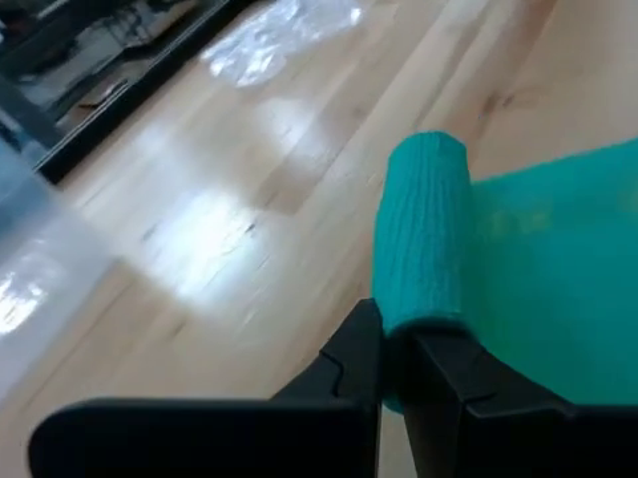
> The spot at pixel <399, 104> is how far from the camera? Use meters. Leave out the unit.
0.286
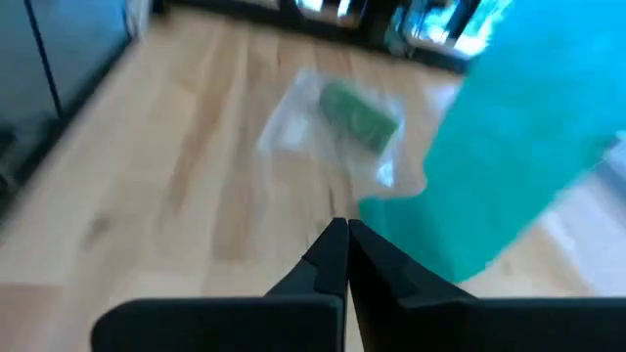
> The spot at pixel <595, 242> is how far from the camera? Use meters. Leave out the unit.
0.384
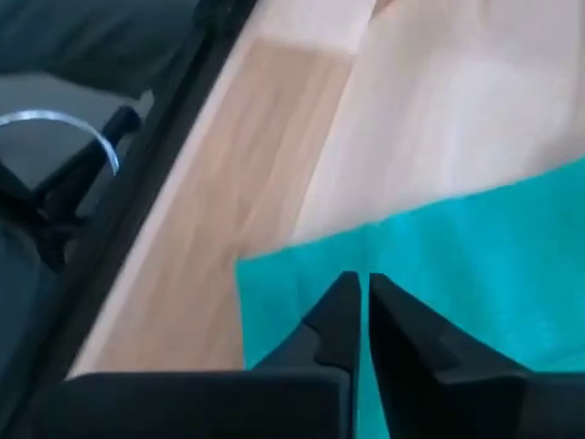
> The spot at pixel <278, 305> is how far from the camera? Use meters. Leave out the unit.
0.129
